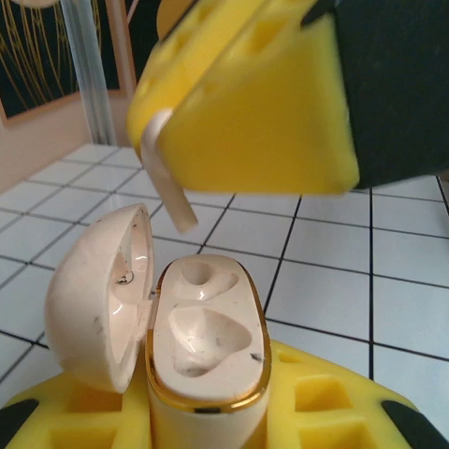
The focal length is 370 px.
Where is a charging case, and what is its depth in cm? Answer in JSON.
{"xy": [202, 331], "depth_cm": 7.2}
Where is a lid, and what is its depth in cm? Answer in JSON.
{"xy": [98, 303], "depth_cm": 5.5}
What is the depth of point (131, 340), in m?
0.07
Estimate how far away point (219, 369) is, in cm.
6.0
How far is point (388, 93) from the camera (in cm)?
6.9
